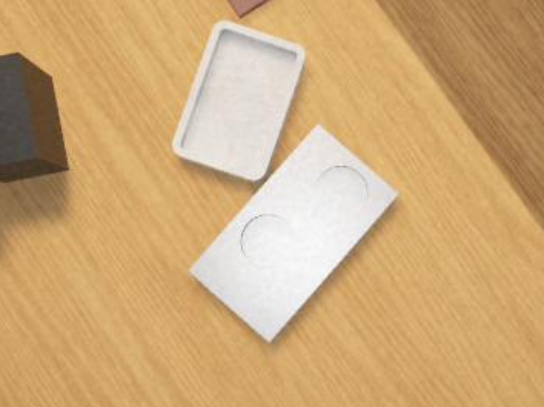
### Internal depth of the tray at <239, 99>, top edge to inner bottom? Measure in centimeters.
1.2 cm

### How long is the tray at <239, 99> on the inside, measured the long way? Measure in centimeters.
10.2 cm

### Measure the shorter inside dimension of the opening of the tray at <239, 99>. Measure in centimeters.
6.5 cm

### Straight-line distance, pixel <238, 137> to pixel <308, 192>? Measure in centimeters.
7.3 cm

